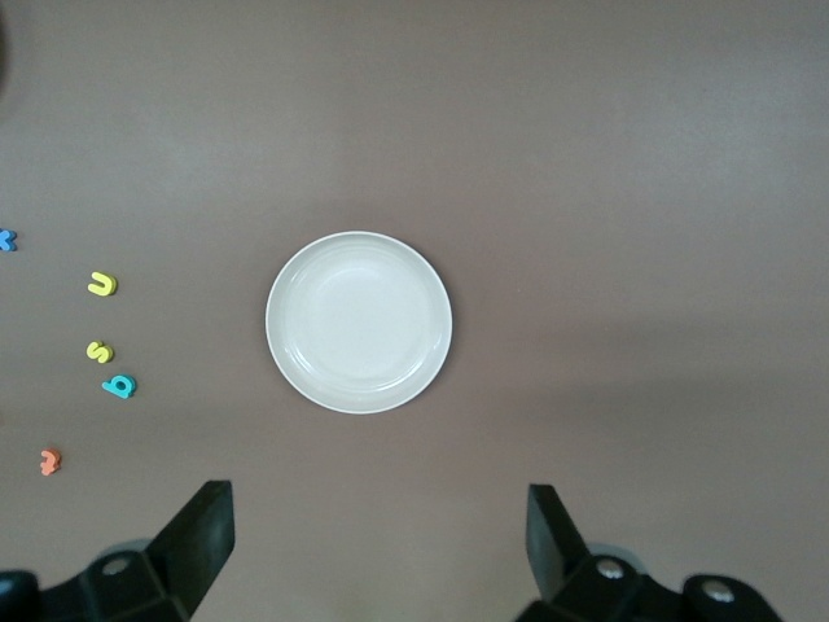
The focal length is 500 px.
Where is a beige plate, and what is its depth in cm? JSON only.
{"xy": [359, 324], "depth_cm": 55.6}
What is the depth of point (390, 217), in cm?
54.2
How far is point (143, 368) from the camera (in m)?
0.576
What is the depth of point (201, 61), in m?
0.516
